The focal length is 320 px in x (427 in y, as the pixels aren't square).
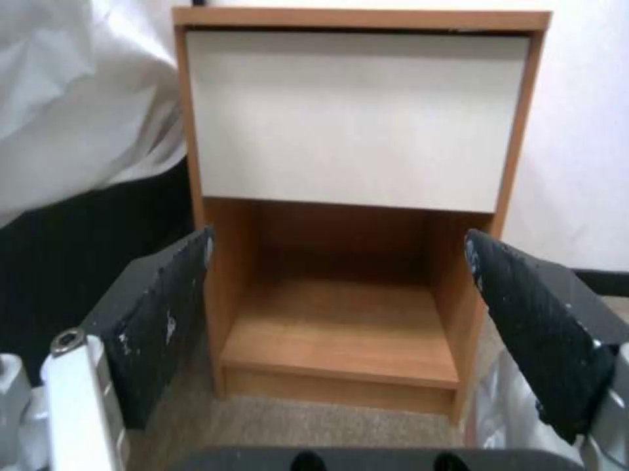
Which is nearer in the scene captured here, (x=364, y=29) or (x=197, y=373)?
(x=364, y=29)

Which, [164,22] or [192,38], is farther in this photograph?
[164,22]

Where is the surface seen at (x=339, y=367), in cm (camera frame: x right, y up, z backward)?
(3.9, -15.4, -49.3)

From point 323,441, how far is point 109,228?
1.193 ft

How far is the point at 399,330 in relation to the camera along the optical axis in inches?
21.72

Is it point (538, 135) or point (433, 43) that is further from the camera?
point (538, 135)

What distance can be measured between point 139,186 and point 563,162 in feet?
2.562

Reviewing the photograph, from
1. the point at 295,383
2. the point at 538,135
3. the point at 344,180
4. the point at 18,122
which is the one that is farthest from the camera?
the point at 538,135

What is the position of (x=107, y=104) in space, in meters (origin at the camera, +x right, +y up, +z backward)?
(-0.212, 0.101, -0.324)

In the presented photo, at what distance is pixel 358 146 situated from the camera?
1.195 ft

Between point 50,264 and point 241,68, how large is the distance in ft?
0.754

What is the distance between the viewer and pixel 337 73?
339 mm

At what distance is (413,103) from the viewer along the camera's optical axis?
0.342 m

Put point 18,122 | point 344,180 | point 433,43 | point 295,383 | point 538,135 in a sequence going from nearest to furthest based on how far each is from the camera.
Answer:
1. point 18,122
2. point 433,43
3. point 344,180
4. point 295,383
5. point 538,135

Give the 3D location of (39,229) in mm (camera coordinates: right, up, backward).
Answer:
(-232, 4, -266)

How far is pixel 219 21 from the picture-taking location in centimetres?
32.4

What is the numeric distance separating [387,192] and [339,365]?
228mm

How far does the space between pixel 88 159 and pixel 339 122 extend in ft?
0.828

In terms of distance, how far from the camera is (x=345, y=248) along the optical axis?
29.38 inches

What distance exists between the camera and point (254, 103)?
0.357 metres

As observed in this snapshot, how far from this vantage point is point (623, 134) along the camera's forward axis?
2.039 ft

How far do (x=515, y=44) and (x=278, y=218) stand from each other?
0.523 meters

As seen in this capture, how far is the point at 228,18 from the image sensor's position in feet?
1.055
